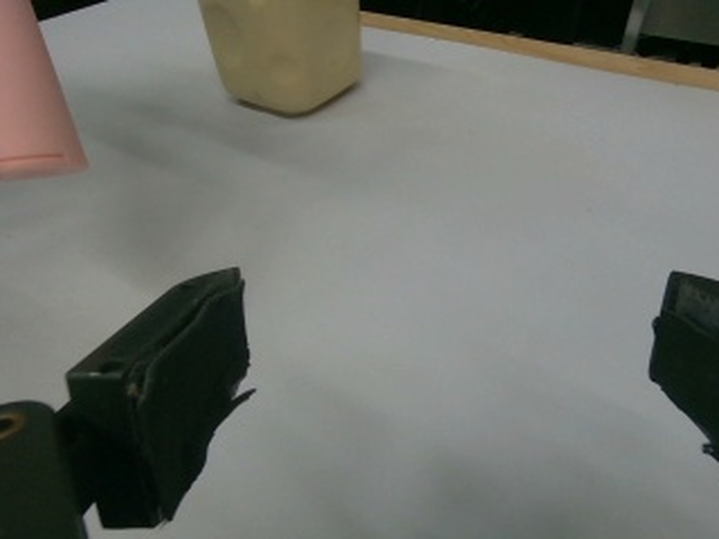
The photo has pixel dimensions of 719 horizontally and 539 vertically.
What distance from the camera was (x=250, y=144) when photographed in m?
0.31

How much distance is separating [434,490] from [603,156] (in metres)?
0.22

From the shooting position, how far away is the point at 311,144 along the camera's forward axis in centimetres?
30.9

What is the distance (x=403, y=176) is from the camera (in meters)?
0.28

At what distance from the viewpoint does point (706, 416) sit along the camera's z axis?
0.245 feet

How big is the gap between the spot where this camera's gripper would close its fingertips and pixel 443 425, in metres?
0.07

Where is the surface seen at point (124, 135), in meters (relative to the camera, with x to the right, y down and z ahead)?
(-0.155, -0.089, 0.337)

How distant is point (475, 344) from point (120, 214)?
0.654ft

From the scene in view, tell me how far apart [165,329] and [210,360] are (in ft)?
0.04

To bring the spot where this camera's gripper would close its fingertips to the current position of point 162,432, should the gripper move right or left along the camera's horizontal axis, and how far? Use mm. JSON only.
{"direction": "left", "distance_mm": 44}

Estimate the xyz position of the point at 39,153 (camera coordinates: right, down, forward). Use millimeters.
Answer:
(-102, -37, 165)

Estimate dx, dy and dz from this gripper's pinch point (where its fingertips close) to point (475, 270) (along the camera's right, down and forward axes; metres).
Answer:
(0.034, -0.006, 0.105)

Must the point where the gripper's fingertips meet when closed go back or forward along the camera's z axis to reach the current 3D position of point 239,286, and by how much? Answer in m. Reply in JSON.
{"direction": "back", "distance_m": 0.022}

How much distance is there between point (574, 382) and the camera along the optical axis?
17.1 cm

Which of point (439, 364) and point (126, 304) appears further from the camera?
point (126, 304)

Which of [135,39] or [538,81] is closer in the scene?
[538,81]

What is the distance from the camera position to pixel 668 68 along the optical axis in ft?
1.32

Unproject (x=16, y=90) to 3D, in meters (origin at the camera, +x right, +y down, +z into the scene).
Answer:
(-0.110, -0.058, 0.167)

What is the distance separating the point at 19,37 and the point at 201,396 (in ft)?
0.54

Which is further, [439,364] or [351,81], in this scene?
[351,81]

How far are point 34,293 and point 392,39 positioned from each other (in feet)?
1.14

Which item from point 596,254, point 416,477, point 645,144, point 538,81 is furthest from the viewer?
point 538,81

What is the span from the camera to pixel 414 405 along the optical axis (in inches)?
6.76

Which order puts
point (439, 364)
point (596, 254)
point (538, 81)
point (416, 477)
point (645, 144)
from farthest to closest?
point (538, 81) > point (645, 144) > point (596, 254) > point (439, 364) > point (416, 477)

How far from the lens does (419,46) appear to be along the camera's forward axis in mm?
422

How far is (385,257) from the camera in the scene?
0.23m

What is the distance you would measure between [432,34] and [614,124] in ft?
0.83
